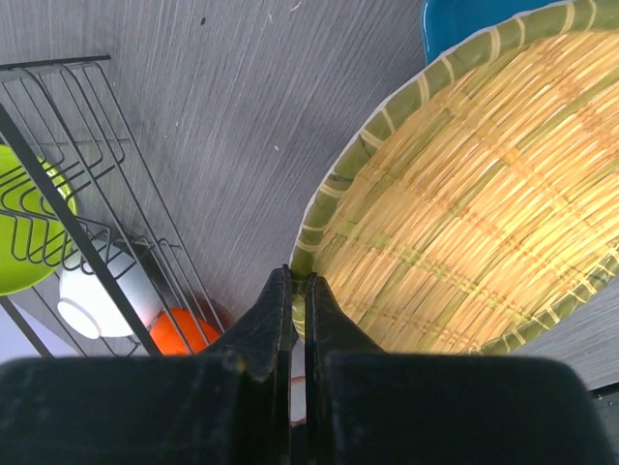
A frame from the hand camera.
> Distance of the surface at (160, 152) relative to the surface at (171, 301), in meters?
approximately 0.218 m
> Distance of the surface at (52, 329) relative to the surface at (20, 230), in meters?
approximately 0.488 m
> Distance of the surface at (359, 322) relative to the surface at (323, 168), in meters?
approximately 0.147 m
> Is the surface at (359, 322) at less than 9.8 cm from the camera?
no
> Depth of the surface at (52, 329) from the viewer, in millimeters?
approximately 812 mm
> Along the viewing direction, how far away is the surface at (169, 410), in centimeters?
approximately 3.2 cm
